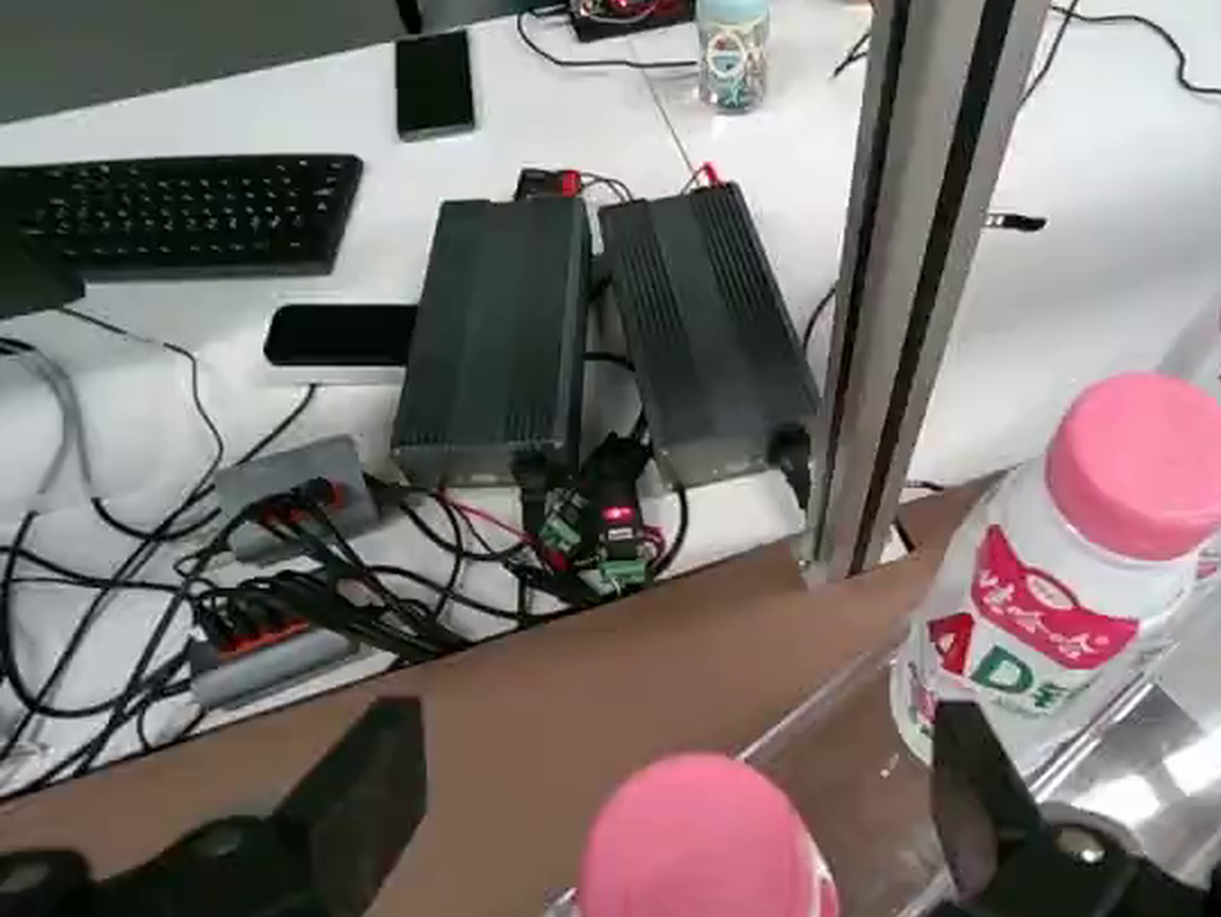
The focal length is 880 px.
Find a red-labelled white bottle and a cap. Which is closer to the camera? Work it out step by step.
Red-labelled white bottle: pixel (1067, 568), depth: about 20.9 cm
Cap: pixel (1147, 470), depth: about 18.8 cm
Comparison: 18.8 < 20.9
Closer to the camera: cap
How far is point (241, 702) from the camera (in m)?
0.553
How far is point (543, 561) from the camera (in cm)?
59.7
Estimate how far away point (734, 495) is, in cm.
63.5
